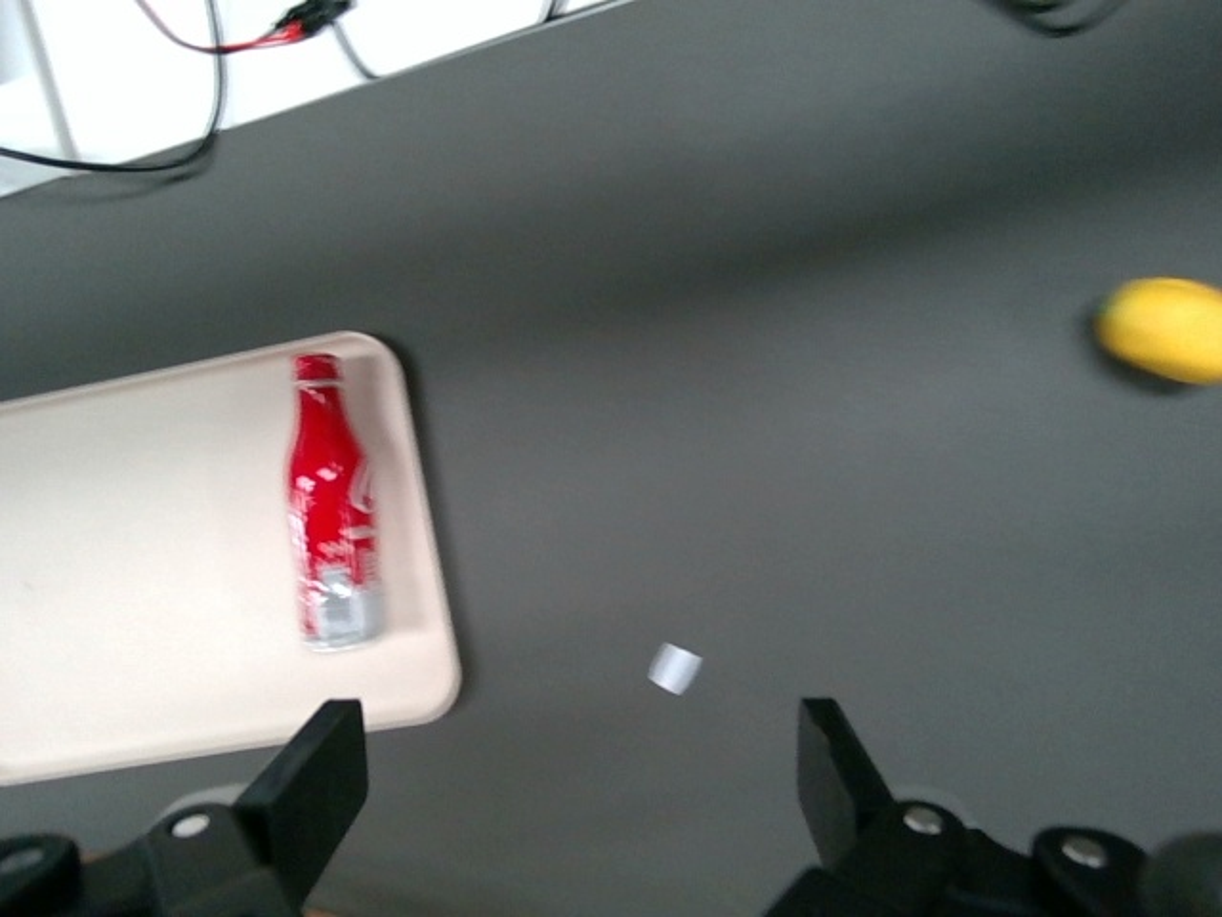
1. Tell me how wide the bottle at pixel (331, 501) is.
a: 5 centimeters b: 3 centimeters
a: 5 centimeters
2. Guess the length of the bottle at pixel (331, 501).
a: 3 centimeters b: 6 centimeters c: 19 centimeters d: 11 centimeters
c: 19 centimeters
